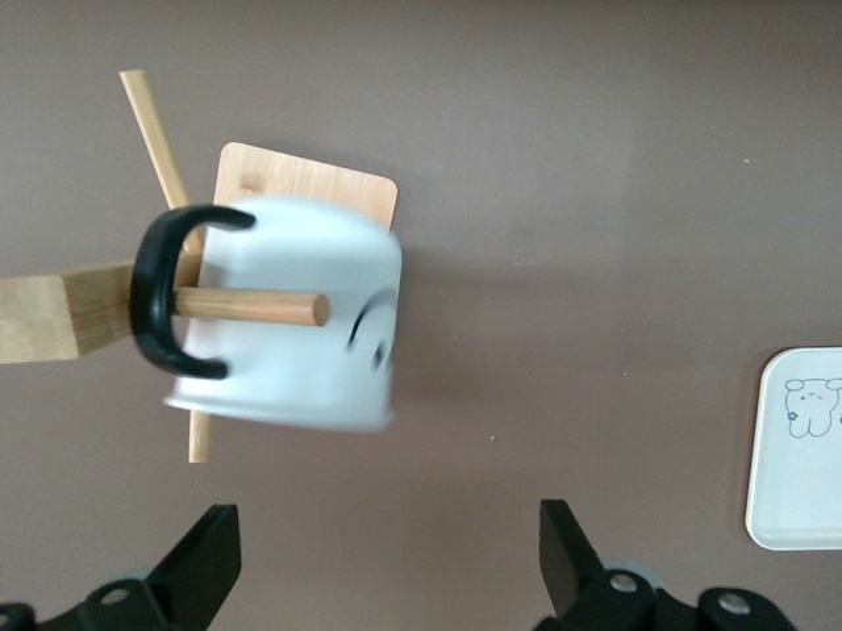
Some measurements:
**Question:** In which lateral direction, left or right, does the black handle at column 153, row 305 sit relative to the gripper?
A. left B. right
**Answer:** A. left

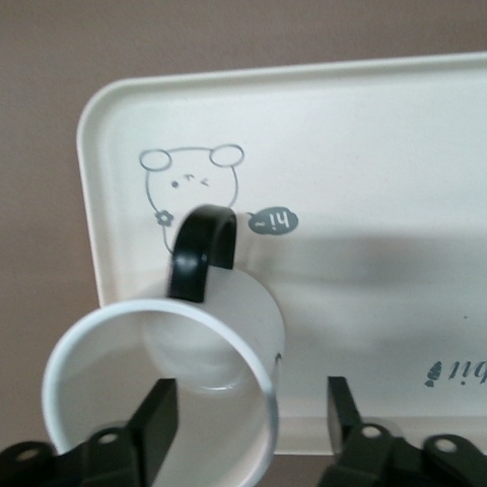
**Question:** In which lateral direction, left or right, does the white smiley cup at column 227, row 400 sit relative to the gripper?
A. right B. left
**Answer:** B. left

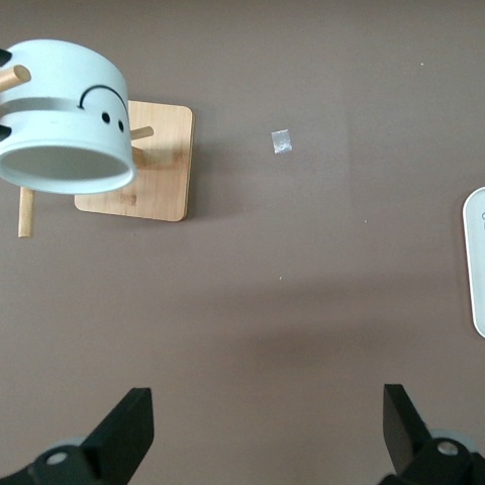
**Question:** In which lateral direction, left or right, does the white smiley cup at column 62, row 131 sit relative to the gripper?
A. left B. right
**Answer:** A. left

